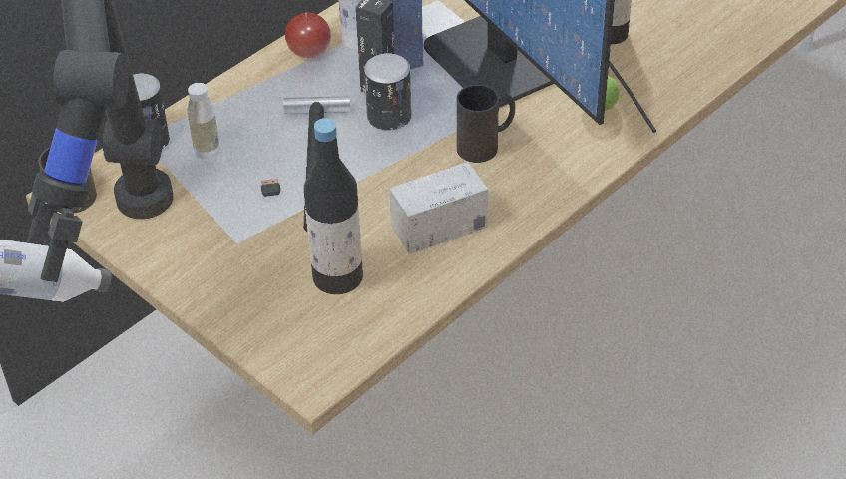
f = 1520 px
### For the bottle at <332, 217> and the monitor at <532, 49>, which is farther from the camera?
The more distant is the monitor.

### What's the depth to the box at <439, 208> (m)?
Its depth is about 2.27 meters.

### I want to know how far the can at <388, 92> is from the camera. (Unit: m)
Somewhere near 2.44 meters.

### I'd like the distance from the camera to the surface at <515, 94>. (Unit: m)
It's 2.55 meters away.

